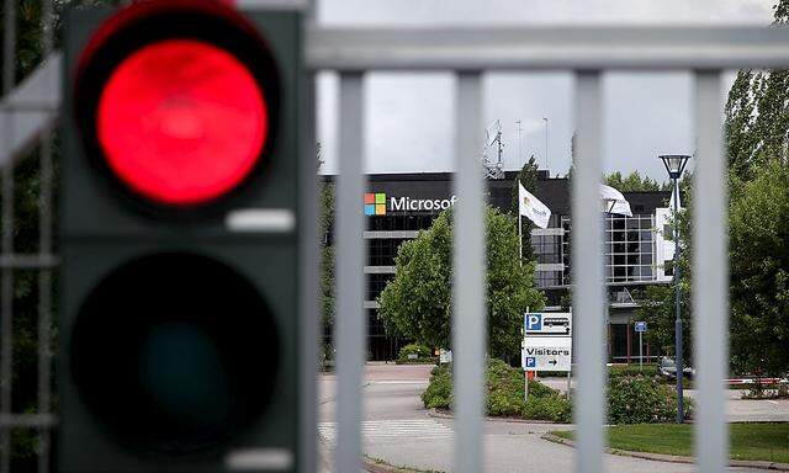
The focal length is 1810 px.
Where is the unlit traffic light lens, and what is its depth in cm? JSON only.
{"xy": [175, 354], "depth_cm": 211.2}
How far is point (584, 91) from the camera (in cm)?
215.4
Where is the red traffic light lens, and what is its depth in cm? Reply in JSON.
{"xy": [181, 122], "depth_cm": 211.2}
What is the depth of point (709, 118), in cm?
215.7
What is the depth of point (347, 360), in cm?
215.4
